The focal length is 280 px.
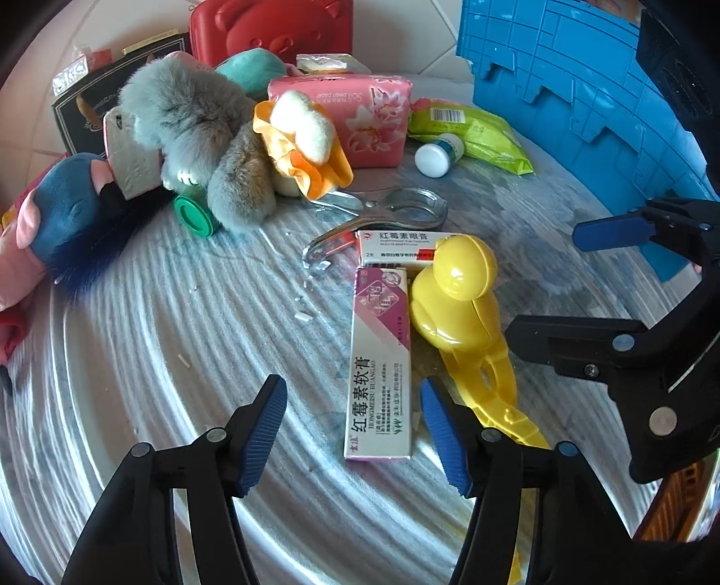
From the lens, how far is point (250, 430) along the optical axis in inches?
2.97

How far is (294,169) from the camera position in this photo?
143 mm

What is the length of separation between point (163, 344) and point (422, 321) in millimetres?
155

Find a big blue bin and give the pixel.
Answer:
(585,90)

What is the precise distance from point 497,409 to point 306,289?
0.128 m

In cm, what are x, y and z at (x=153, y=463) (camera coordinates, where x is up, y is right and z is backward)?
(-4.5, -5.9, -5.5)

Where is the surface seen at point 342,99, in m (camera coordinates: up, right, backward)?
(0.165, -0.011, -0.174)

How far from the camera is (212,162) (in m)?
0.150

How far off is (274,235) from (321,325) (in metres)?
0.083

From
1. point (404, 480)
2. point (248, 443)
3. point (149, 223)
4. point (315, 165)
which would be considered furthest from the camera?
point (149, 223)

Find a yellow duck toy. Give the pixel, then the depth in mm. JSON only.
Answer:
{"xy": [455, 293], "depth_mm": 128}

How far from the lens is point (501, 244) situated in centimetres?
20.2

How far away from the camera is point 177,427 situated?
0.118 m

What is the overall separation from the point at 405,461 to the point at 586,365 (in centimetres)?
9.4

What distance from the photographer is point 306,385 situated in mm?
138

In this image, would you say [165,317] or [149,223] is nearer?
[165,317]

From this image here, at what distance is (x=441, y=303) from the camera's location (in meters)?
0.133

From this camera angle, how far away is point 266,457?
84 mm

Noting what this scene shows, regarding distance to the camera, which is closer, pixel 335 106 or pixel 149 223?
pixel 335 106
